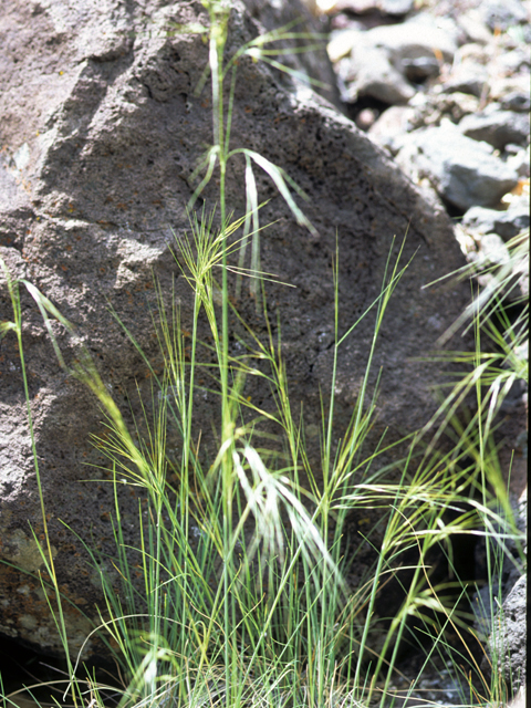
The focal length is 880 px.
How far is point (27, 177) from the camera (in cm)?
81.6
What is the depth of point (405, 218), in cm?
89.3
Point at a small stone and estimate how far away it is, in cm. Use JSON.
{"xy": [457, 166], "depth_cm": 105.3}
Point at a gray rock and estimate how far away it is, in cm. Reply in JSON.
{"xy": [391, 59], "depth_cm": 138.6}
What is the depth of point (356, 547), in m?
0.836
